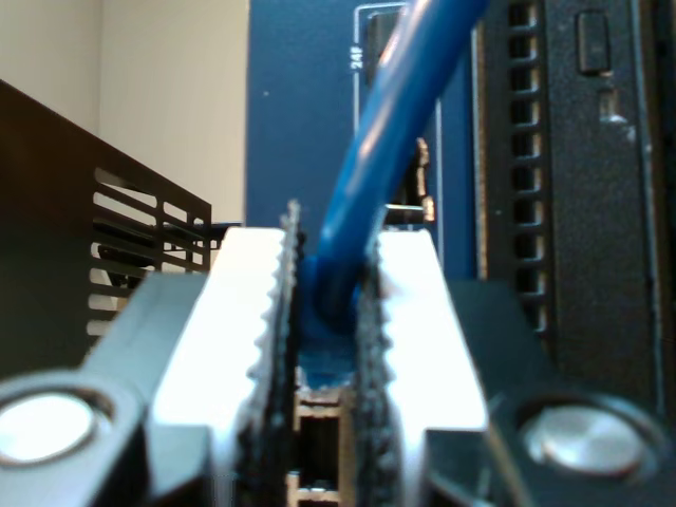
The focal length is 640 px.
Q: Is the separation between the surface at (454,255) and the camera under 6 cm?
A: No.
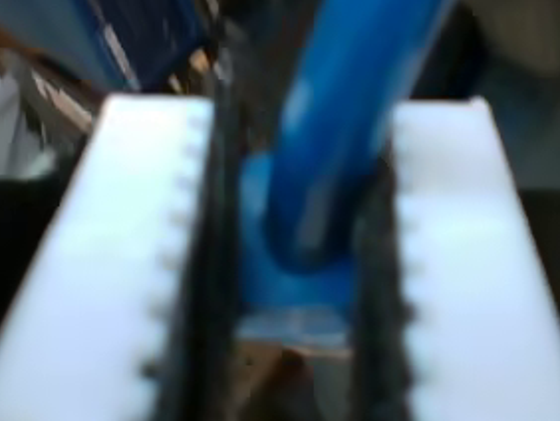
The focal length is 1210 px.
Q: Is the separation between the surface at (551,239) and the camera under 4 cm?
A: No.
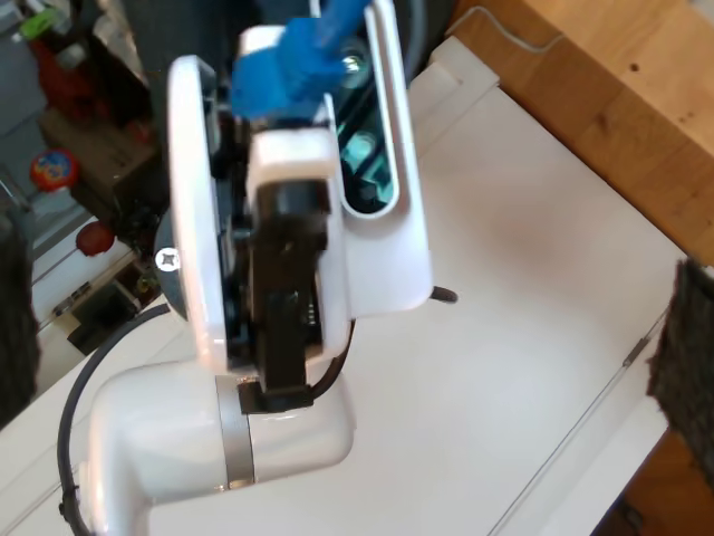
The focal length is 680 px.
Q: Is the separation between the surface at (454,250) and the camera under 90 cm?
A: No.
